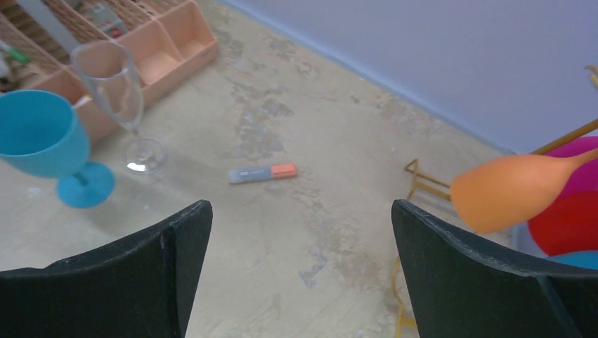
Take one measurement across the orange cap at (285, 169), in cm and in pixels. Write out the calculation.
Actual size ≈ 4.3 cm
Edge pixels: (271, 171), (296, 169)
Size in the image = √((296 − 271)² + (171 − 169)²) = 25 px
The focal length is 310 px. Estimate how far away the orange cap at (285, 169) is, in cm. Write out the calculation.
Depth = focal length × actual size ÷ size in the image = 310 × 4.3 ÷ 25 = 53.3 cm
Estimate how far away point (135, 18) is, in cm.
53.5
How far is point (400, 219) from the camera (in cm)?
13.9
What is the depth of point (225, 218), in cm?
48.5
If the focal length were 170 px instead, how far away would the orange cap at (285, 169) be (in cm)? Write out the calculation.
Depth = focal length × actual size ÷ size in the image = 170 × 4.3 ÷ 25 = 29.2 cm
